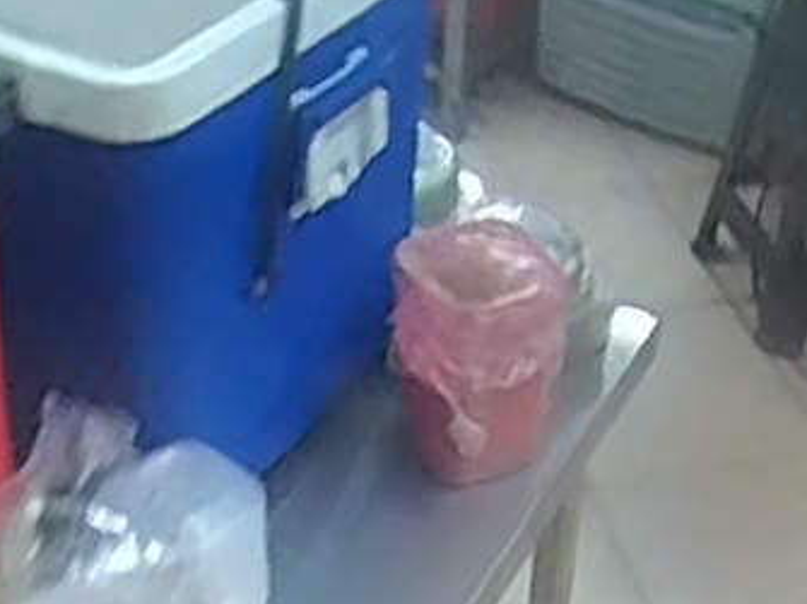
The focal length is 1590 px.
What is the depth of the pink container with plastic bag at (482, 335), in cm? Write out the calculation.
Opposite edges: (478, 217), (470, 486)
Actual size ≈ 18.2 cm
Apparent size = √((478 - 470)² + (486 - 217)²) = 269 px
Distance = focal length × actual size / apparent size = 1590 × 18.2 / 269 = 107.6 cm
